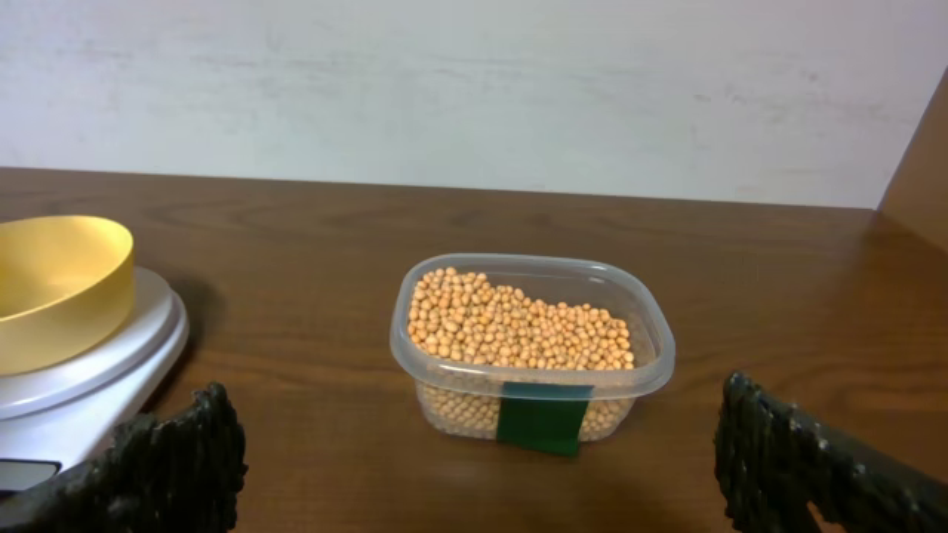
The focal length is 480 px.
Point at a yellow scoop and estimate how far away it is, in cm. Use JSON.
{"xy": [51, 310], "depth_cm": 24.7}
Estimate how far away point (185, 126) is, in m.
0.565
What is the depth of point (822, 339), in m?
0.408
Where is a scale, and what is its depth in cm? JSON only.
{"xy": [67, 400], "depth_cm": 26.6}
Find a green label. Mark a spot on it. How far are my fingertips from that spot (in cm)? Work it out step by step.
Where the fingertips would meet: pixel (468, 440), depth ≈ 9.5 cm
Green label: pixel (538, 427), depth ≈ 27.4 cm
Ahead = object depth − fingertip depth = 27.4 − 9.5 = 17.9 cm
Right of the fingertips ≈ 4.0 cm
Down from the fingertips ≈ 5.8 cm
Distance = √(ahead² + right² + down²) = √(17.9² + 4.0² + 5.8²) = 19.2 cm
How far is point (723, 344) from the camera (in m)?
0.390
